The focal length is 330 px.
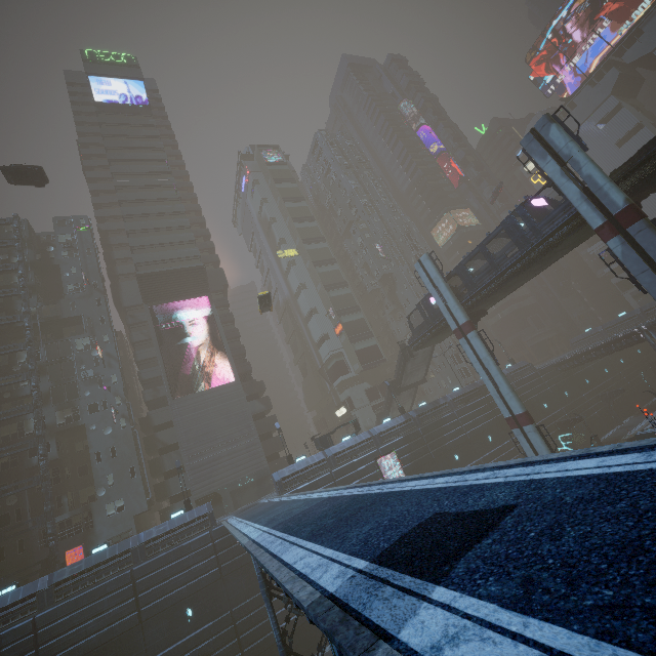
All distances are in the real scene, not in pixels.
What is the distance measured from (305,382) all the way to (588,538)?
7568 cm

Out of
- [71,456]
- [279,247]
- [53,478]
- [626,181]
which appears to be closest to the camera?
[626,181]

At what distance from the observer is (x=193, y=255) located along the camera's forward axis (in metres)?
49.5

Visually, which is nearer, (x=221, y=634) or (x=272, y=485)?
(x=221, y=634)

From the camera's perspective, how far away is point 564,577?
2.77 metres

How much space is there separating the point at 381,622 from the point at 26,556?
46993 mm

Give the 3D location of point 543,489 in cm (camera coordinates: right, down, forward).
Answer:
(313, 234, 476)

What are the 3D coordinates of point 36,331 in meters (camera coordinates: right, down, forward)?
(-38.81, 0.48, 43.66)

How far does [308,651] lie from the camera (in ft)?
87.5

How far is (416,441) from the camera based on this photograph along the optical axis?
3797 cm

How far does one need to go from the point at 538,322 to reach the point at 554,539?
8895 centimetres

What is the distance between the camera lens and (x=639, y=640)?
1961mm

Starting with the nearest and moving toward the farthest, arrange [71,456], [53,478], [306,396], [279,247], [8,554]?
[8,554], [53,478], [71,456], [279,247], [306,396]

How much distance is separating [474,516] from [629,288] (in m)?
94.0

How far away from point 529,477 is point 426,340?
33.4 m

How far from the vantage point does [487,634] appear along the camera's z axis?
99.6 inches

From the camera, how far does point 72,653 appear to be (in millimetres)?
22609

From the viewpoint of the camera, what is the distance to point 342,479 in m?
33.5

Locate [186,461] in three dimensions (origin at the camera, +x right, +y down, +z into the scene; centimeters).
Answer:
(-1711, 1612, 3953)

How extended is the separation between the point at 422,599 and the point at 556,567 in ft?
4.37

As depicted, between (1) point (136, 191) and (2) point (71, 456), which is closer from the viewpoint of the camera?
(2) point (71, 456)

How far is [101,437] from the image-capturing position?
3931 centimetres

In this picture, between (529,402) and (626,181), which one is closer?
(626,181)
